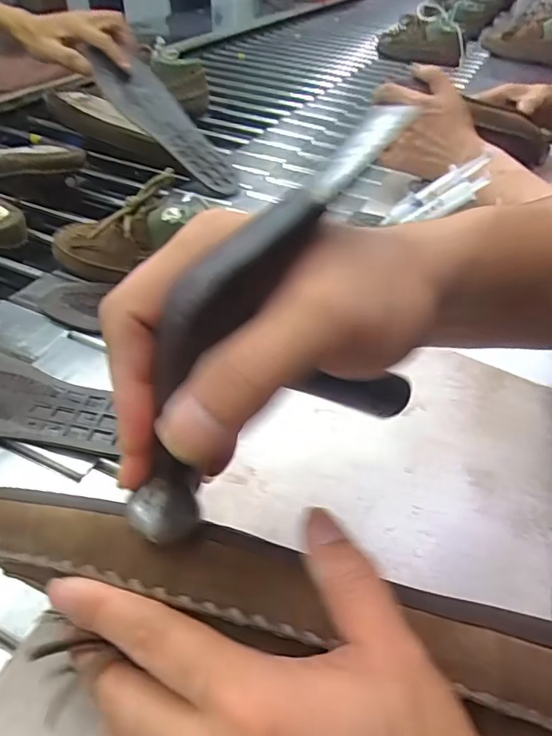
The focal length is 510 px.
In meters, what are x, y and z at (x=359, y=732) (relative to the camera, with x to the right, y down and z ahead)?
(0.025, 0.111, 0.152)

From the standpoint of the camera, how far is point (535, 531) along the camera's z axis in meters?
0.318

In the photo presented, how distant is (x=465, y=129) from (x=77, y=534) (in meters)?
0.581

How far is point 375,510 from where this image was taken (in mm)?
322

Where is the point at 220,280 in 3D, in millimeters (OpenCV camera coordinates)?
(-16, -25, 151)

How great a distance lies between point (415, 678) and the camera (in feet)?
0.543

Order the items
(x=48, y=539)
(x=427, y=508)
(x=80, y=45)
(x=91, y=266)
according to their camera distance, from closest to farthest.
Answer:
1. (x=48, y=539)
2. (x=427, y=508)
3. (x=91, y=266)
4. (x=80, y=45)

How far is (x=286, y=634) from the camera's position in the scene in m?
0.189

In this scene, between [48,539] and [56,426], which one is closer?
[48,539]

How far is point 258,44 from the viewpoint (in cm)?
165.1

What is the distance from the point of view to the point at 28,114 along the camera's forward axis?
986 mm

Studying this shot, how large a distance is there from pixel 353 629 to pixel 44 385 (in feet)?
1.213

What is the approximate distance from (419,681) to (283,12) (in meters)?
2.282

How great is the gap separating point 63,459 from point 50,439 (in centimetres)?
2.0

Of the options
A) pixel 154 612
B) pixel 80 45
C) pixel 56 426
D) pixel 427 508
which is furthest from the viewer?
pixel 80 45

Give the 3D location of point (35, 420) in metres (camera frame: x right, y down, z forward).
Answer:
(-0.198, 0.044, 0.423)

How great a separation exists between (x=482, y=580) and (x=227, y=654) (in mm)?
186

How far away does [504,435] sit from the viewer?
37.4 cm

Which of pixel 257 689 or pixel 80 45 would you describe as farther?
pixel 80 45

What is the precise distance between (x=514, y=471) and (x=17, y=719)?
1.052ft

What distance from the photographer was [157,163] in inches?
32.59

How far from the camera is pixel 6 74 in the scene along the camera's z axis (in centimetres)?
117.9

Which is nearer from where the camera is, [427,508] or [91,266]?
[427,508]
